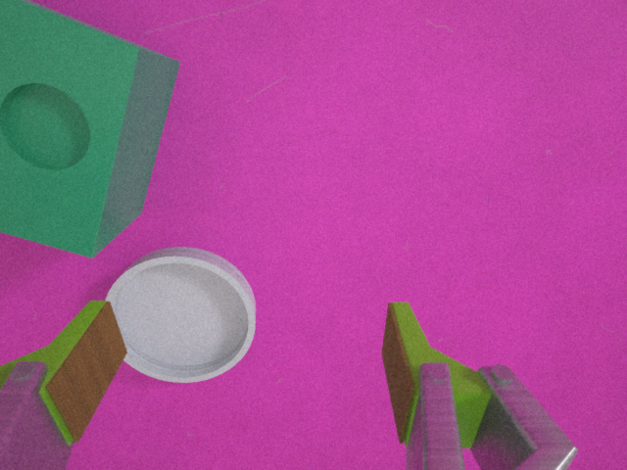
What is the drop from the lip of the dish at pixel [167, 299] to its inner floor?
~0.010 meters
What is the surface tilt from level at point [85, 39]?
~0°
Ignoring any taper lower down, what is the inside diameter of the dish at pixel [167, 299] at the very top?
~0.074 meters
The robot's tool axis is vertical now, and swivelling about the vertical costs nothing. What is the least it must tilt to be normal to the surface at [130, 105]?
~89°
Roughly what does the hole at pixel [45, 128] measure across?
~0.029 meters
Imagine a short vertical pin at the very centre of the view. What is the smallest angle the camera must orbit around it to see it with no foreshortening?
~69°
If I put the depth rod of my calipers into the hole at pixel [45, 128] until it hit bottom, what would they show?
~0.005 meters
